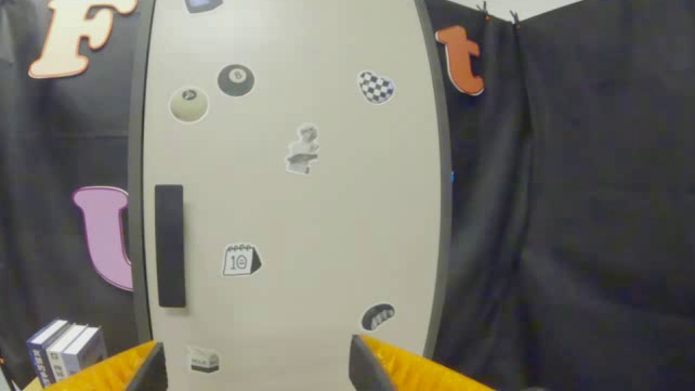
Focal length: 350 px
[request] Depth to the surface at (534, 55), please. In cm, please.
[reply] 122 cm
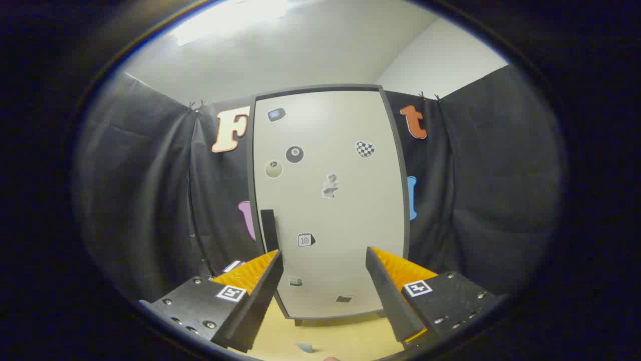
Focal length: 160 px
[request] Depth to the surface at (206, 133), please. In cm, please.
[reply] 82 cm
